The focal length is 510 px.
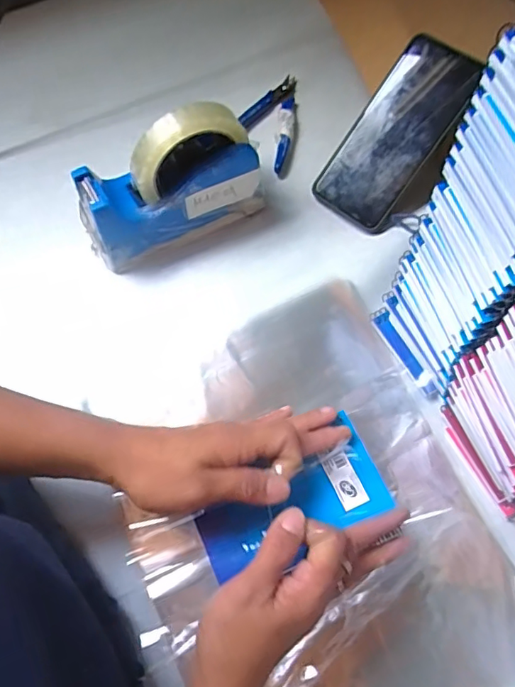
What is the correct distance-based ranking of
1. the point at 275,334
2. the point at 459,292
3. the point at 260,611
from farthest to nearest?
the point at 275,334, the point at 459,292, the point at 260,611

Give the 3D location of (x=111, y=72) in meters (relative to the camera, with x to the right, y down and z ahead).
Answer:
(-0.157, -0.292, 0.552)

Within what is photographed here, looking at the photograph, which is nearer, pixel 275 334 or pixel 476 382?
pixel 476 382

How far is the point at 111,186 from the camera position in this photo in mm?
446

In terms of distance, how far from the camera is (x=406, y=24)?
534mm

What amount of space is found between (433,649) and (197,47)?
2.002ft

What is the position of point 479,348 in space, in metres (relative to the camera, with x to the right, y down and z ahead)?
(0.153, 0.004, 0.354)

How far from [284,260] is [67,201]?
0.232 metres

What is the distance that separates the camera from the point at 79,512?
40.0cm

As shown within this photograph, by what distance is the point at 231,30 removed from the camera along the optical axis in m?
0.569

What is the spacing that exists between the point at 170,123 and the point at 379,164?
0.203m

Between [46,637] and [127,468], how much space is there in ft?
0.317

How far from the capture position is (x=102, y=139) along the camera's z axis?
1.753ft

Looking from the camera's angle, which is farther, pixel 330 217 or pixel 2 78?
pixel 2 78

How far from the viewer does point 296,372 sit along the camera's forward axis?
439 mm

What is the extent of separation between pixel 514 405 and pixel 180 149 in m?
0.318

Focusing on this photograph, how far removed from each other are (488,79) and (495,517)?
1.039 feet

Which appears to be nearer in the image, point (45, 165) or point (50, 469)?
point (50, 469)

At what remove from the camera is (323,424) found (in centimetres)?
36.4

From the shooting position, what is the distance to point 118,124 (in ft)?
1.767

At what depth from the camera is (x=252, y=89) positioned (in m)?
0.559

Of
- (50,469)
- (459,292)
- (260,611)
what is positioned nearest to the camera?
(260,611)

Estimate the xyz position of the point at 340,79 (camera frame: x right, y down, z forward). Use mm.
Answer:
(89, -283, 550)
